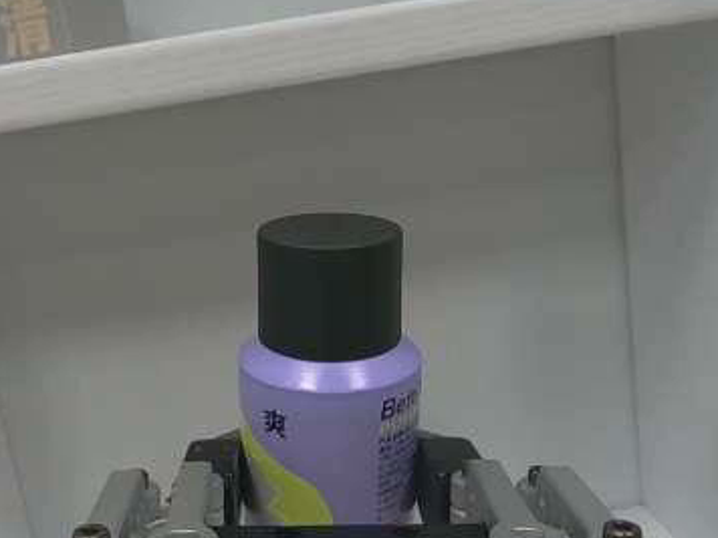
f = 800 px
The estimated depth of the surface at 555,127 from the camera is 13 inches.
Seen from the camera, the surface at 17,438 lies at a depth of 12 inches.
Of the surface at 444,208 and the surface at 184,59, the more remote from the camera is the surface at 444,208.
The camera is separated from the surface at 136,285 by 12 inches.
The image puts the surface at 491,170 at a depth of 13 inches.
